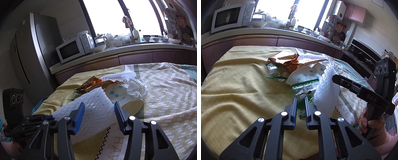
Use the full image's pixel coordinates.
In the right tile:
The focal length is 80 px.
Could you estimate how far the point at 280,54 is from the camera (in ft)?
0.727

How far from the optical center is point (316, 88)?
0.132 metres

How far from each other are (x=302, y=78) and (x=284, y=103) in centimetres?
6.7

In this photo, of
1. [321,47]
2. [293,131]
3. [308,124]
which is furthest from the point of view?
[321,47]

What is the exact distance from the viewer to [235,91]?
113mm

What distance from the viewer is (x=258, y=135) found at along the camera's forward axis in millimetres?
43

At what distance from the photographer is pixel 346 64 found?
0.589 m

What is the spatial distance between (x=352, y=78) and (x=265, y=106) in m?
0.467

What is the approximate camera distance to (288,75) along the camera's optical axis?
18.2 cm

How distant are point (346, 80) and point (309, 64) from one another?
0.338 feet

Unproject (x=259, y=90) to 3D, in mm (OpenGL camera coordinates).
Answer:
(-84, -22, -140)

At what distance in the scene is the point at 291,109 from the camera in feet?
0.279

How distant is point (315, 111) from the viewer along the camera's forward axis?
0.257 feet

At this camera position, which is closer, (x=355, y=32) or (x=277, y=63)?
(x=277, y=63)

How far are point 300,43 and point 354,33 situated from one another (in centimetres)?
176.9

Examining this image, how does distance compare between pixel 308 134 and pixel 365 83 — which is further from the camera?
pixel 365 83

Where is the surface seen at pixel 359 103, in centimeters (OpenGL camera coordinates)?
(23.2, -9.4, -21.7)

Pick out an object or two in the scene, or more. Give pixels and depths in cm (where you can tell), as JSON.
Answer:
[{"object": "cloth-covered worktop", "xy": [237, 86], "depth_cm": 12.4}, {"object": "copper foil wrapper", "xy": [285, 59], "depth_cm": 20.1}, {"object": "pink sleeve", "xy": [383, 139]}, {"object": "clear green-edged snack wrapper", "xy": [305, 93]}]
